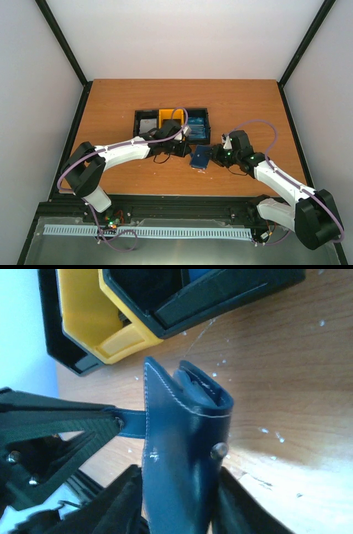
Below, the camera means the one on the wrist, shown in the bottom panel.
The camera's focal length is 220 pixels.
Is the thin blue strap located at x=132, y=419 located at the right of the gripper, in this picture? Nope
What is the distance between the camera and the thin blue strap located at x=132, y=419? Measure in inches. 5.8in
